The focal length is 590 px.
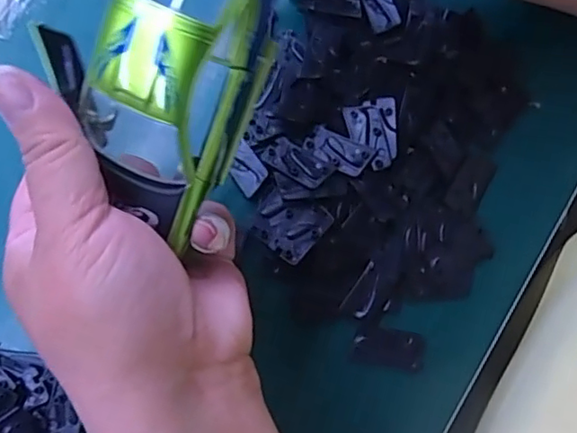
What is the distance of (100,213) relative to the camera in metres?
0.187

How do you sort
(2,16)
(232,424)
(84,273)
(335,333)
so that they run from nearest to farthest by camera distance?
(84,273), (232,424), (335,333), (2,16)

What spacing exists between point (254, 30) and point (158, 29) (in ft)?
0.095

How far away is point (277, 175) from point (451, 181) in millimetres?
87

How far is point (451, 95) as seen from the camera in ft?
0.985

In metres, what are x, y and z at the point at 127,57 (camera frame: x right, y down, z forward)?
(-0.049, -0.049, 0.181)

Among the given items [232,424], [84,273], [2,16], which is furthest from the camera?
[2,16]

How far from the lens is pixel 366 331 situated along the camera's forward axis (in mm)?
284

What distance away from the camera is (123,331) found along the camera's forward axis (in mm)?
177

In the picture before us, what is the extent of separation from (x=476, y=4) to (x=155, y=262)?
0.222 meters

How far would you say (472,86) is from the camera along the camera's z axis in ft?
0.993

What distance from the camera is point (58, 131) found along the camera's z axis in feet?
0.622

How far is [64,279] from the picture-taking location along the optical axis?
0.583ft

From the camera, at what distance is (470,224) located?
291mm

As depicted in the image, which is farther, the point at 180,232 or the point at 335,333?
the point at 335,333

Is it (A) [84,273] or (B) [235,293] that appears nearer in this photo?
(A) [84,273]

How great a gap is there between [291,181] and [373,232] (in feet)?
0.154

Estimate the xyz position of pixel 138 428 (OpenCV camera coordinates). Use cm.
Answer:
(-4.5, 6.4, 17.9)

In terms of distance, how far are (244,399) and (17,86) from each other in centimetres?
12.9

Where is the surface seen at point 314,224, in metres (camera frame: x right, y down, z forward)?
(0.012, 0.004, 0.288)

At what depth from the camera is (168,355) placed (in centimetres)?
18.5

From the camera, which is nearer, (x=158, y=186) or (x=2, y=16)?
(x=158, y=186)
